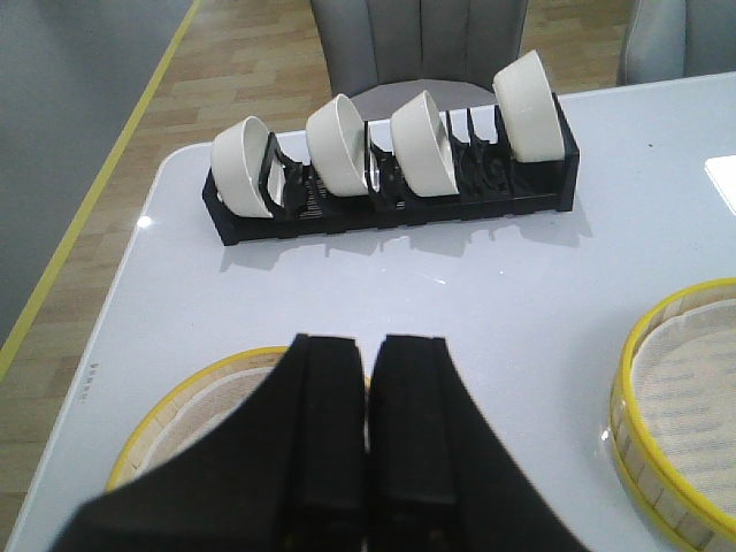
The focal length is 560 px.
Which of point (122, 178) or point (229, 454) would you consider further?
point (122, 178)

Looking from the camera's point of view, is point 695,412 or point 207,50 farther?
point 207,50

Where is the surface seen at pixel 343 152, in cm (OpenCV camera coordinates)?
(-2.7, -10.3, 59.2)

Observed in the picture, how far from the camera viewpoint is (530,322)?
52.7 cm

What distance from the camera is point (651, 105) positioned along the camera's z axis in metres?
0.725

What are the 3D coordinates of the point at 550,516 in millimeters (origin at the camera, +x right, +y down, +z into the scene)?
(22, 33, 70)

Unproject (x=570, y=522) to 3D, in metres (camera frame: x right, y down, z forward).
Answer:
(0.144, 0.194, 0.405)

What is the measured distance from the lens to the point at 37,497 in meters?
0.477

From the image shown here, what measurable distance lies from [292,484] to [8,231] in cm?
216.8

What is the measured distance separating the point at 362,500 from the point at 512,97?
545 millimetres

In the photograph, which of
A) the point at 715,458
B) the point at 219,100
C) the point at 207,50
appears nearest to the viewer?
the point at 715,458

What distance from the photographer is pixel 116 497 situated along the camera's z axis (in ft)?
0.214

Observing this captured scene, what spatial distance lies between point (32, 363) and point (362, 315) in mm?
1498

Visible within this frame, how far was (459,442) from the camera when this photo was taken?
0.271 feet

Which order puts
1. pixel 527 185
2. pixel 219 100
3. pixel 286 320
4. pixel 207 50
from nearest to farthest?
pixel 286 320 < pixel 527 185 < pixel 219 100 < pixel 207 50

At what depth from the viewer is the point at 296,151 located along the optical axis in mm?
758

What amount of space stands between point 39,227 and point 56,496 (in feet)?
5.896

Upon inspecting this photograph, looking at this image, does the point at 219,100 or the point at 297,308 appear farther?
the point at 219,100

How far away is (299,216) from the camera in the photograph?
0.649 meters

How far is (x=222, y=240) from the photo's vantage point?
658 millimetres

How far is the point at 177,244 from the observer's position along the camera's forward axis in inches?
26.60

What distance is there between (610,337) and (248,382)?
1.047 feet

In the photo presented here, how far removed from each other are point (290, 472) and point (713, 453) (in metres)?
0.421
